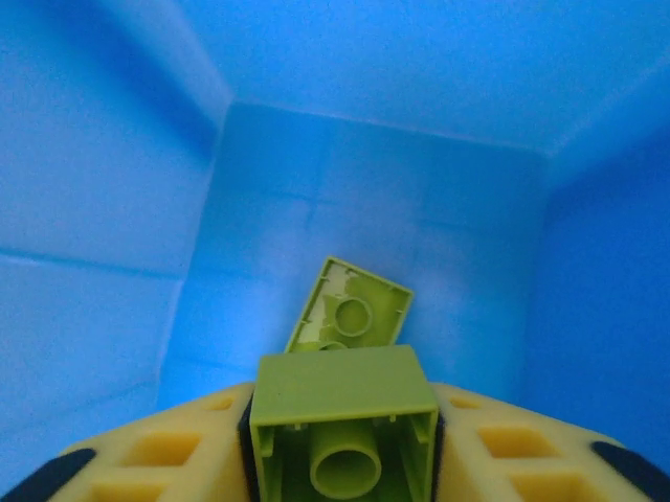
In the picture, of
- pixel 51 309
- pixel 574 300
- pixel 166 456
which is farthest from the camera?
pixel 574 300

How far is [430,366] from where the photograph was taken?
144mm

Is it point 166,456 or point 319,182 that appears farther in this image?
point 319,182

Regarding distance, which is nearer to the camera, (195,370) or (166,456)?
(166,456)

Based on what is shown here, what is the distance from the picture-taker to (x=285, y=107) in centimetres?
15.6

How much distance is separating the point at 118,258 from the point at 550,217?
13.7cm

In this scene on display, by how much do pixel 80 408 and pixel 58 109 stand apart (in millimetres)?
77

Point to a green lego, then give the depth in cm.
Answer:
[343, 388], 7.6 cm

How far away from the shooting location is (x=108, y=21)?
0.308ft

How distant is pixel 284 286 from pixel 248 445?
3.13 inches

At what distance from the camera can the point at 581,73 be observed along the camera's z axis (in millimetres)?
110

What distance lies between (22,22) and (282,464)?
0.096 m

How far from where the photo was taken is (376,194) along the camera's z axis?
0.153m

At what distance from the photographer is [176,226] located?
14.2 centimetres

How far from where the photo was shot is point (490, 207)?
0.488 feet

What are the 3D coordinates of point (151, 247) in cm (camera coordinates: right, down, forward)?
(-5.8, -0.1, 13.0)

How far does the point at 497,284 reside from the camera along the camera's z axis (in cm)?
14.5

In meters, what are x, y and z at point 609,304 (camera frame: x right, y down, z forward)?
(0.067, 0.013, 0.099)
